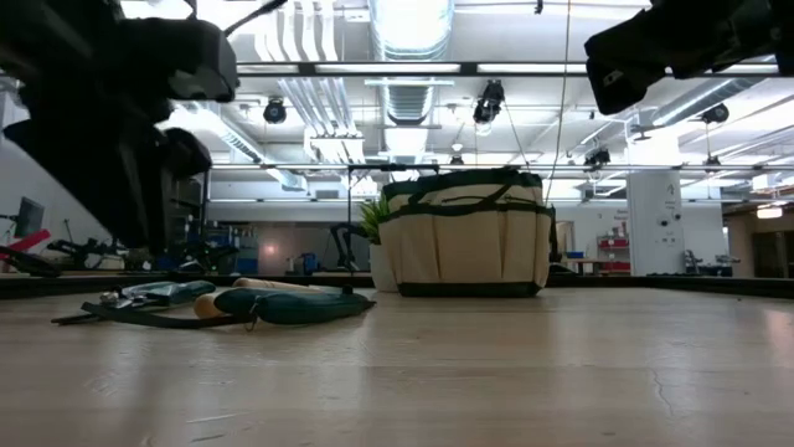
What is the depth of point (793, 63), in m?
0.350
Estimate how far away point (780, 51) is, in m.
0.341
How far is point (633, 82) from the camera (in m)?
0.347
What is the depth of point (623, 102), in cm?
37.4
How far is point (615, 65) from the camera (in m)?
0.313
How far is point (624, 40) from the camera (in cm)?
29.5
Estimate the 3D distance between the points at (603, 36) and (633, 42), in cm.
2.1
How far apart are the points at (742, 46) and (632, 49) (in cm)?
9.8
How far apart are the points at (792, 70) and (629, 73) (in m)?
0.162
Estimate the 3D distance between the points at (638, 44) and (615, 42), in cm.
1.6
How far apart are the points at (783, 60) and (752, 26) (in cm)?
9.1
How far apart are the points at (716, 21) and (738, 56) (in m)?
0.068
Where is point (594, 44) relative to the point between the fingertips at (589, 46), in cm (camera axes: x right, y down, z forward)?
0.1, 0.0, -0.5
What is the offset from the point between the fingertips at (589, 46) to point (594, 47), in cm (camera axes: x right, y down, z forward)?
0.1, 0.3, -0.5
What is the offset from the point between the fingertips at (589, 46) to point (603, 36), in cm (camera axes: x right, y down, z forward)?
0.8, -0.5, -0.5
